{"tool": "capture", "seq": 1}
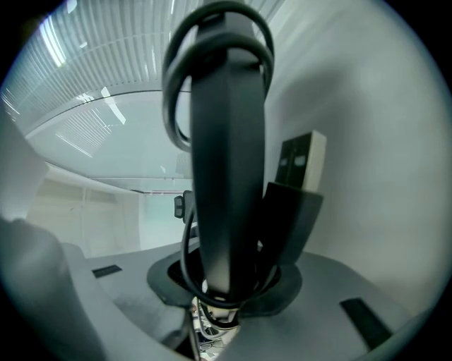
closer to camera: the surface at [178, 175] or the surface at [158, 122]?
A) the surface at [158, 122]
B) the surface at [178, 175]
A
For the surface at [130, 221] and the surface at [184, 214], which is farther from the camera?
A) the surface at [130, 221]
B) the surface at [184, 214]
A
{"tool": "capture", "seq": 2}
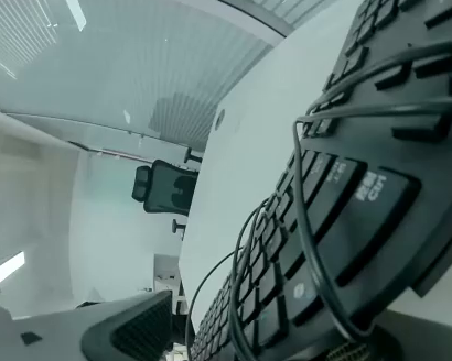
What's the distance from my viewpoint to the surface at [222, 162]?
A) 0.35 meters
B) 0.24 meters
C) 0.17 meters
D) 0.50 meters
A
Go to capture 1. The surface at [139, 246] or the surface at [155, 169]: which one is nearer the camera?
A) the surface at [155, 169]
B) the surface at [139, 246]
A
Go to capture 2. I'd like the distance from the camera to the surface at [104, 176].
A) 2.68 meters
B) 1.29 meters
A
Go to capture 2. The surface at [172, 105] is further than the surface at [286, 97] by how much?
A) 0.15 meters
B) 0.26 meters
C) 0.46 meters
C
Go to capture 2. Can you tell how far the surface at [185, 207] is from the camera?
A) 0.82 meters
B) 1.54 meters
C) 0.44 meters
B
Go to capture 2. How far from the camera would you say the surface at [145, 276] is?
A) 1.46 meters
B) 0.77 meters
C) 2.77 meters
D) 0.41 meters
C
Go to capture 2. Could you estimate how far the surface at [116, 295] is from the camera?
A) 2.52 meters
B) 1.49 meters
A
